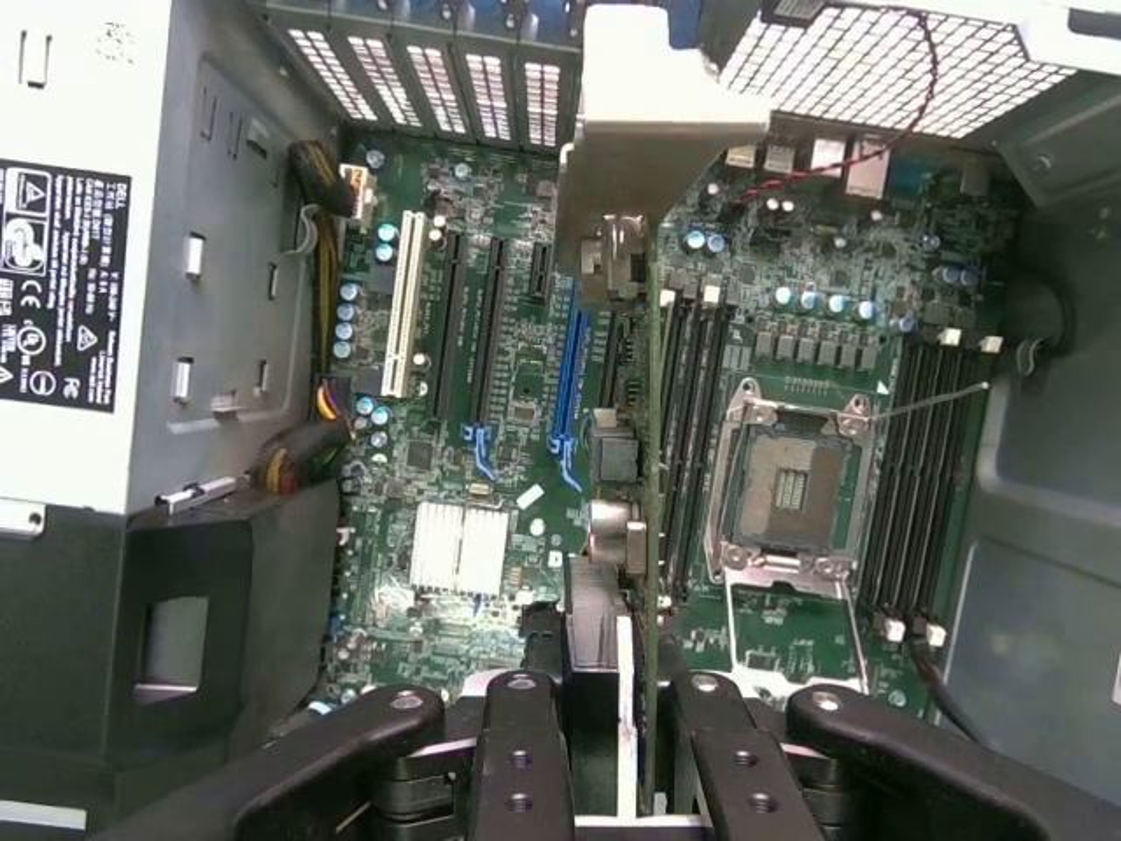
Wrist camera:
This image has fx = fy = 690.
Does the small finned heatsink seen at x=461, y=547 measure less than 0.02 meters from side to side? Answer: No.
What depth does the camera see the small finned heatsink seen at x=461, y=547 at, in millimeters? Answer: 334 millimeters.
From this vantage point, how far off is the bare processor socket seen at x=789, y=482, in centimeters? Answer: 34 centimeters.
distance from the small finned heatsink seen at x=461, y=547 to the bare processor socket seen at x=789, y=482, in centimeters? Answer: 16 centimeters.
